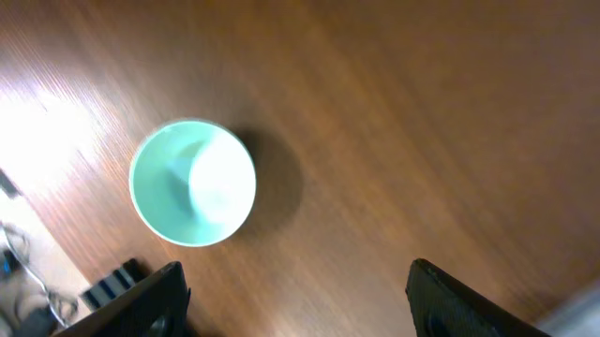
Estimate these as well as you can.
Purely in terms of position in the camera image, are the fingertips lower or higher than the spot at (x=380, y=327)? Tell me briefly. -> The fingertips are higher in the camera image.
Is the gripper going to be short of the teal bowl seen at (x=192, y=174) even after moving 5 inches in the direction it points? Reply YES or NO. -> YES
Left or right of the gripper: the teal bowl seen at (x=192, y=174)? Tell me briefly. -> Left, that's it.
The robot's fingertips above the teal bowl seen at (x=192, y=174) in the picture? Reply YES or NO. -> NO.
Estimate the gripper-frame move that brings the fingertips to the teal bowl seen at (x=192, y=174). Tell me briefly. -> Move 4.7 inches left, 3.2 inches down and 9.0 inches forward.
